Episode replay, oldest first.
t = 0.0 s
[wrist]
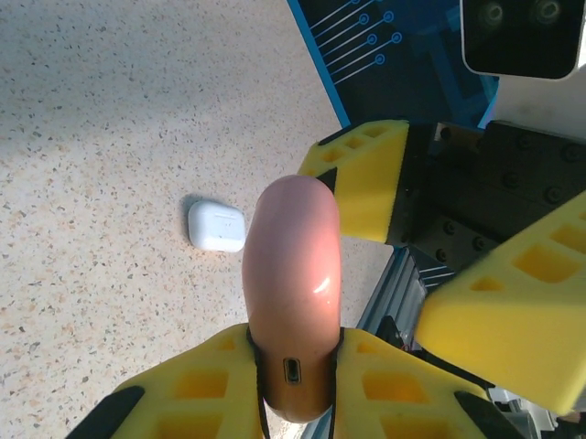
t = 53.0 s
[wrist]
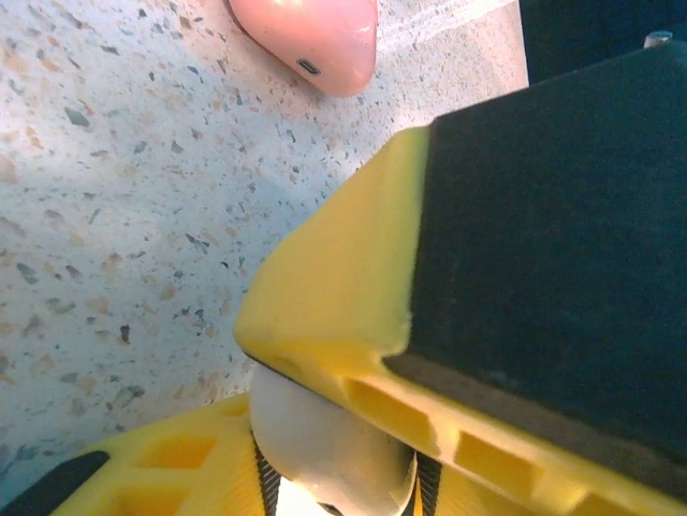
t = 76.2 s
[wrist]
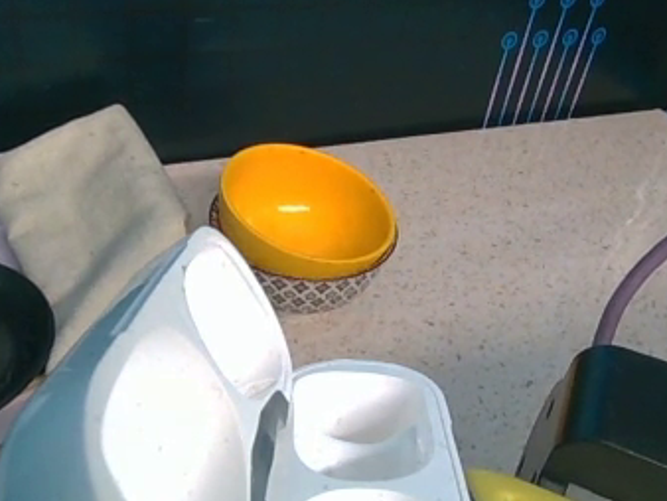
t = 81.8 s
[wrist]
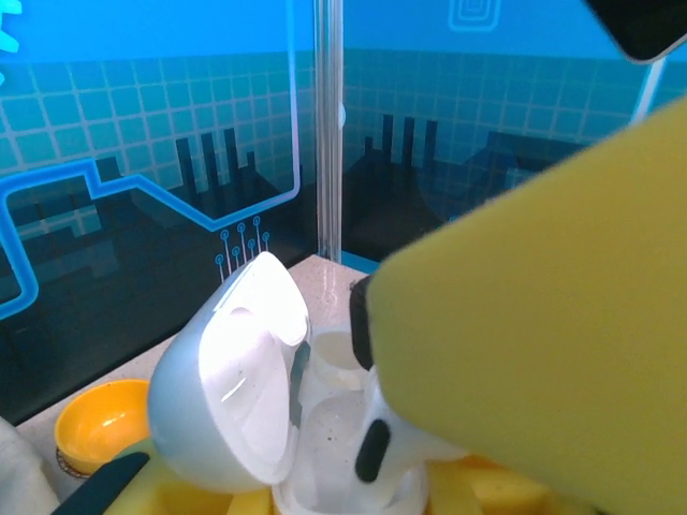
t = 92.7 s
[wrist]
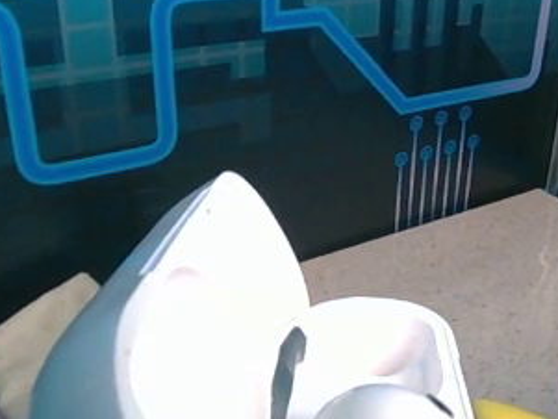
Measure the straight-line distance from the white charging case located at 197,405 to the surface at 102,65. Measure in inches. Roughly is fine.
roughly 22 inches

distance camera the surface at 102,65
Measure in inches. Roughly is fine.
The depth is 23 inches.

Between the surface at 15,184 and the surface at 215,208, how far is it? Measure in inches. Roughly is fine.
About 22 inches, straight-line.

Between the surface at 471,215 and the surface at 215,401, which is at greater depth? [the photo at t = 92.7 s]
The surface at 471,215.

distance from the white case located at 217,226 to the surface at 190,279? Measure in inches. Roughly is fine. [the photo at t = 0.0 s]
The distance is about 2 inches.

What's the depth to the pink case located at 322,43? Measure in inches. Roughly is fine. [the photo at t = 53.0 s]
I'd estimate 5 inches.

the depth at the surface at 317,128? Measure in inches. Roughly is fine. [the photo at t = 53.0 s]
Maybe 6 inches.

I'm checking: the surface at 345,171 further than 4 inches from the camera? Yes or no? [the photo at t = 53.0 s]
yes

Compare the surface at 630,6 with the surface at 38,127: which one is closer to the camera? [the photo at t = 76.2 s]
The surface at 38,127 is nearer.

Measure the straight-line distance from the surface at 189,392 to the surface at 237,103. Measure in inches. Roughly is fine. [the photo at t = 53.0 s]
Close to 3 inches.

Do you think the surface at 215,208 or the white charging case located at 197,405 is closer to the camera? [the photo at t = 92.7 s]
The white charging case located at 197,405 is closer to the camera.

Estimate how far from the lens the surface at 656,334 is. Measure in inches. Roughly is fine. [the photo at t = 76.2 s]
The surface at 656,334 sits about 21 inches away.

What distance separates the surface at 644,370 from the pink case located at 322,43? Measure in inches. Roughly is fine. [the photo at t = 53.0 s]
That's roughly 5 inches.

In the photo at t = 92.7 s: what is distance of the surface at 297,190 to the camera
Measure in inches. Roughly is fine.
Roughly 29 inches.

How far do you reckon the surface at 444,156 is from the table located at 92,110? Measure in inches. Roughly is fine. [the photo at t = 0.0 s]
About 10 inches apart.

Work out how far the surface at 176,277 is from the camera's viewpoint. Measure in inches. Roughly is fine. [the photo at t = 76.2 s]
Approximately 3 inches.

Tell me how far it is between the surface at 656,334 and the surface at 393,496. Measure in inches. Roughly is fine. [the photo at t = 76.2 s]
About 21 inches.

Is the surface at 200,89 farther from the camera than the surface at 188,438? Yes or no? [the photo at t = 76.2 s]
yes

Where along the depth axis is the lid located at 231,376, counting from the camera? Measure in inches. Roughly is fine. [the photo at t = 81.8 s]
The depth is 2 inches.

